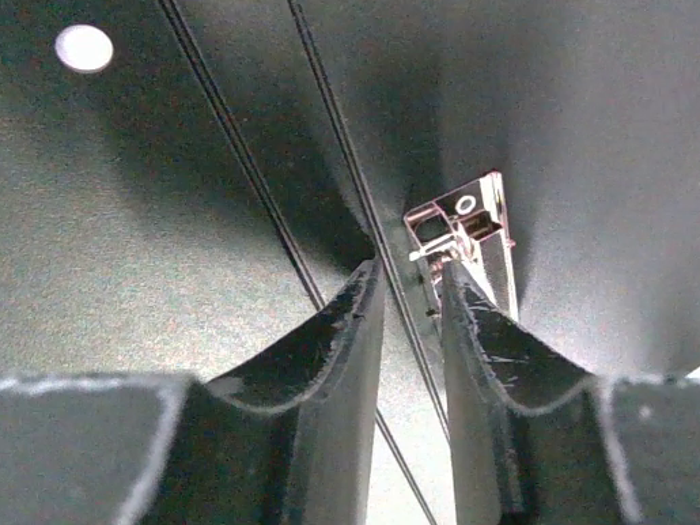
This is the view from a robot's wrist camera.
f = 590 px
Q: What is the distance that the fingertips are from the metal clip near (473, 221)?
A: Estimated at 23 millimetres.
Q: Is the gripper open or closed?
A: Slightly open
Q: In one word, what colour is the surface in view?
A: Grey
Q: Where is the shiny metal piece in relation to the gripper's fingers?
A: It is just beyond the tip of the right finger, partly hidden behind it.
